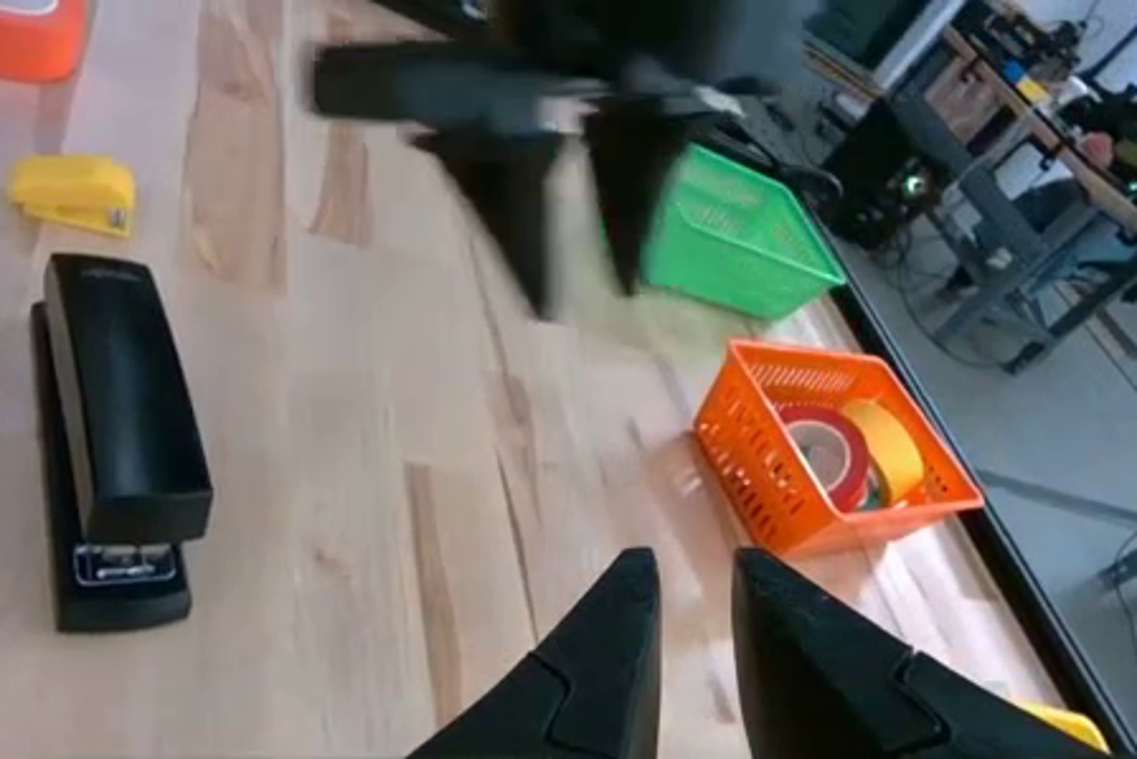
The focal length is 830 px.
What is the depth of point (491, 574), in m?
0.318
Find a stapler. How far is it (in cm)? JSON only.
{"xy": [123, 453], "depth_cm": 21.1}
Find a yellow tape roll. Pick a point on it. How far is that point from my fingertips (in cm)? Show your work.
Where the fingertips would meet: pixel (715, 594), depth ~ 10.9 cm
Yellow tape roll: pixel (897, 455), depth ~ 46.2 cm
Ahead = object depth - fingertip depth = 46.2 - 10.9 = 35.3 cm
Right of the fingertips ~ 13.6 cm
Down from the fingertips ~ -1.7 cm
Total distance = sqrt(ahead**2 + right**2 + down**2) = sqrt(35.3**2 + 13.6**2 + (-1.7)**2) = 37.9 cm
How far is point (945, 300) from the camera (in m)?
3.585
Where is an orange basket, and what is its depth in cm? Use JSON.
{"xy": [782, 483], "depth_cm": 40.3}
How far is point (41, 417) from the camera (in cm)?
25.6
